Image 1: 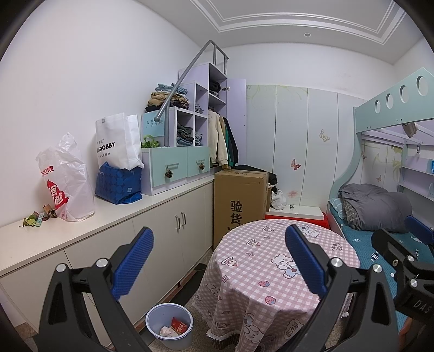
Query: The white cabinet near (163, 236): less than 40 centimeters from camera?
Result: nope
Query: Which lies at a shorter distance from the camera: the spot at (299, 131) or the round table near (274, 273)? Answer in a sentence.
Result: It's the round table near (274, 273).
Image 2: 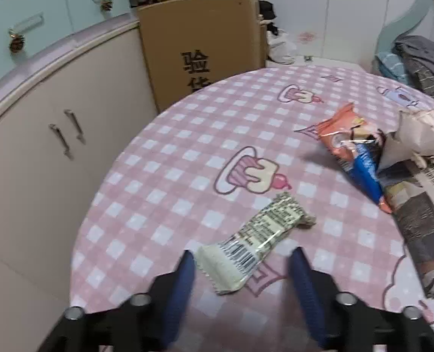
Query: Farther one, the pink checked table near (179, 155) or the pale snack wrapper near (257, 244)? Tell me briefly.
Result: Probably the pink checked table.
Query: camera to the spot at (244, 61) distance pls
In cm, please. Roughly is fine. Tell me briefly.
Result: Around 83 centimeters.
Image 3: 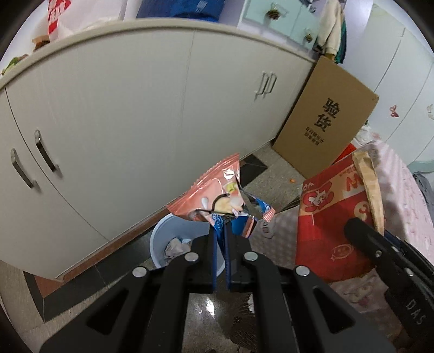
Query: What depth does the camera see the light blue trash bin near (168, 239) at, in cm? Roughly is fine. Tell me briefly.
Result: Depth: 62 centimeters.
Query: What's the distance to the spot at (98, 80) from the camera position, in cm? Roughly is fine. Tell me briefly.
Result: Roughly 19 centimeters.
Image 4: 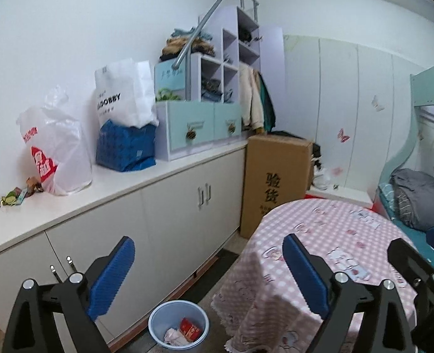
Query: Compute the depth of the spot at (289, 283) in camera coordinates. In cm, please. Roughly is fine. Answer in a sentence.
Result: It's 33 centimeters away.
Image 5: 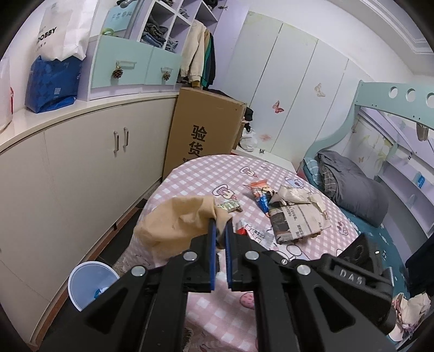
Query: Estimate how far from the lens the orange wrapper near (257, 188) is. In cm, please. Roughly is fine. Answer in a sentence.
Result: Its depth is about 35 centimeters.
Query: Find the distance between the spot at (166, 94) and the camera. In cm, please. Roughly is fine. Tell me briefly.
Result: 91 centimeters from the camera.
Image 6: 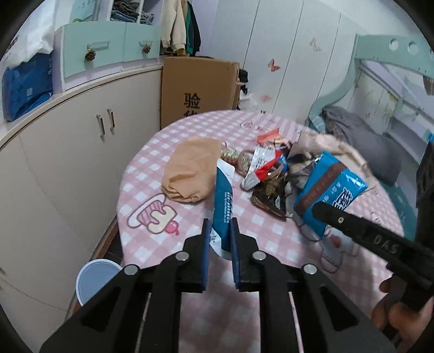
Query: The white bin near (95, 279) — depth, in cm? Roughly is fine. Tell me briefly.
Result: About 46 centimeters from the camera.
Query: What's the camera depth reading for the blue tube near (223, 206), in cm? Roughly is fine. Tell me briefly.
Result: Maybe 13 centimeters.
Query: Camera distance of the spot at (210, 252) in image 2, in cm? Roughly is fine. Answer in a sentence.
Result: I'd estimate 12 centimeters.
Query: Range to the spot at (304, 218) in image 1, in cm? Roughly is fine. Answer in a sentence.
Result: It's roughly 160 centimeters from the lens.
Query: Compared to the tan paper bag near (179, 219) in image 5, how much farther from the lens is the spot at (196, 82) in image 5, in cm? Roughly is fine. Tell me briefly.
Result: 100 centimeters, approximately.
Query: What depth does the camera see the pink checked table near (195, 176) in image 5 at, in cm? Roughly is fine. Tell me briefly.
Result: Roughly 38 centimeters.
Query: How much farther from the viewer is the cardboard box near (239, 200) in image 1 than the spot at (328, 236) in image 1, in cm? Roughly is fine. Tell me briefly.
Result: About 82 centimeters.
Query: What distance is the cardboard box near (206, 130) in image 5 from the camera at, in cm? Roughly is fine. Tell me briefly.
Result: Looks like 107 centimeters.
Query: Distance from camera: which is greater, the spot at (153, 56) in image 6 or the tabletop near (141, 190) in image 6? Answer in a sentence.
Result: The spot at (153, 56) in image 6 is more distant.
